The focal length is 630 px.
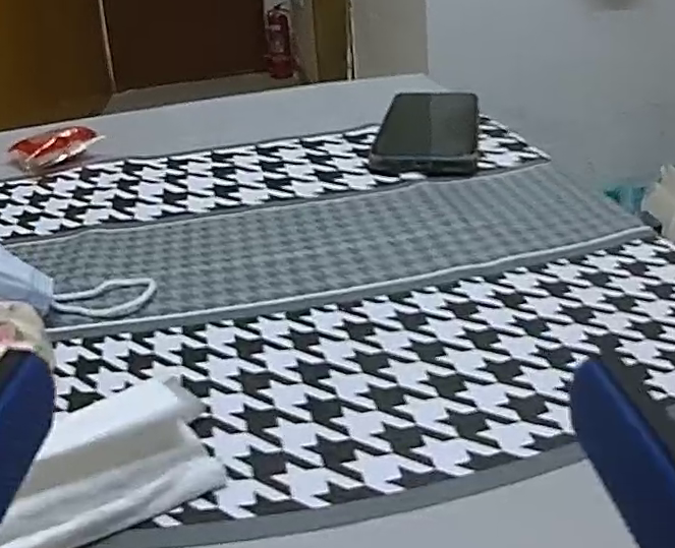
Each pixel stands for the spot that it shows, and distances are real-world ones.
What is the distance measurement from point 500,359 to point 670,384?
7.2 cm

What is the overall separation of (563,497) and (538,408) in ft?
0.14

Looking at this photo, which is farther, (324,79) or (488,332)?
(324,79)

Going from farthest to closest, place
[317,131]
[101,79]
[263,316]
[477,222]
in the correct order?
[101,79] > [317,131] > [477,222] > [263,316]

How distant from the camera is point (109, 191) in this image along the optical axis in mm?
428

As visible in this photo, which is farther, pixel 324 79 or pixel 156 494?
pixel 324 79

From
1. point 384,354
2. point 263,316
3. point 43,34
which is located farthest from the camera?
point 43,34

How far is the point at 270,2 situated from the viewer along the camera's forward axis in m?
3.66

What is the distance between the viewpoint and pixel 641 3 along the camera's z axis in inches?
55.04

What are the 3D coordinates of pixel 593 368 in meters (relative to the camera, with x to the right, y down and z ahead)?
(0.045, 0.018, 0.104)

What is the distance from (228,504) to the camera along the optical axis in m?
0.20

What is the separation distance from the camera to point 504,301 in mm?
285

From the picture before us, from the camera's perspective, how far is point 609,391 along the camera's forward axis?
9.8 cm

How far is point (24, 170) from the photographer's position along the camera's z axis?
0.49 m

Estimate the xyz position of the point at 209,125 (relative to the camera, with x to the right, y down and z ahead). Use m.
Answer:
(-0.117, -0.134, 0.550)

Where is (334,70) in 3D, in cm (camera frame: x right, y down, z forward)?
(-1.1, -96.6, 286.6)

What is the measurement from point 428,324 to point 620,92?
152.3 cm

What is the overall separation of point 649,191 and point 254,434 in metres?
1.72

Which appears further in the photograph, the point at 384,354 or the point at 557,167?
the point at 557,167

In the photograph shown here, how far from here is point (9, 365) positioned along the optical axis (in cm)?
9.8

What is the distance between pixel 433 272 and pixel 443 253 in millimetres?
21

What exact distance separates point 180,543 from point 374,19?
5.979 feet

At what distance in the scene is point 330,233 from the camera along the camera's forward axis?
35.6 cm
